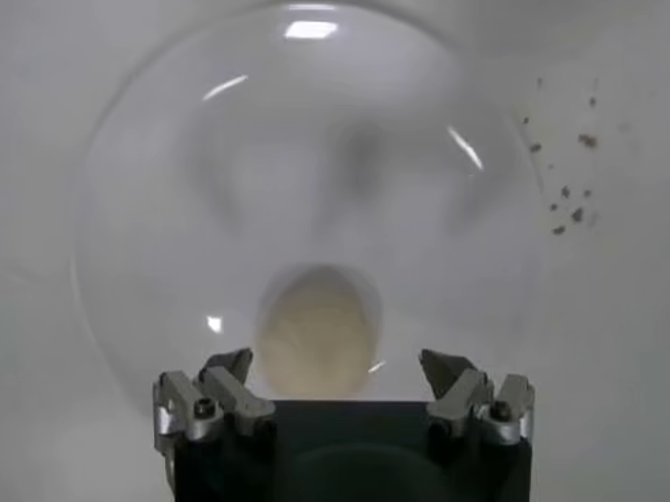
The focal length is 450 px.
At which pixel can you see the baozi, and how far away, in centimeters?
(314, 330), 30.5 centimeters

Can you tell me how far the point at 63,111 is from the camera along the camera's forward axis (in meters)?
0.29

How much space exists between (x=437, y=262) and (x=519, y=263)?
0.195 feet

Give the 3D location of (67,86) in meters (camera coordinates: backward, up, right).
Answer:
(-0.295, 0.112, -0.182)

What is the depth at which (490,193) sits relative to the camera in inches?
12.61

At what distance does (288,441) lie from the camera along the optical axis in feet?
0.47

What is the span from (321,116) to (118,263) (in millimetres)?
172

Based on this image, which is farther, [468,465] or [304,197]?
[304,197]

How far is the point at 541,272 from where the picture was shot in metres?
0.34

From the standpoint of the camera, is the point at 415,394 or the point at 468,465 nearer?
the point at 468,465

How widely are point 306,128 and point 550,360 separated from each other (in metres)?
0.25

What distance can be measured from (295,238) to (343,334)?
75 millimetres

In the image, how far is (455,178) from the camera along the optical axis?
32.0 cm

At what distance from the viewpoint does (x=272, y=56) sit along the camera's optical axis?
0.30m

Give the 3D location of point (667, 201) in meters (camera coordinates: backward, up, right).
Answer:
(-0.346, 0.038, 0.251)

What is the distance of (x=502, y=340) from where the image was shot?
0.33 metres

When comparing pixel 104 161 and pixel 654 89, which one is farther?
pixel 654 89

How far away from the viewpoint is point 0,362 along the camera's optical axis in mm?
297
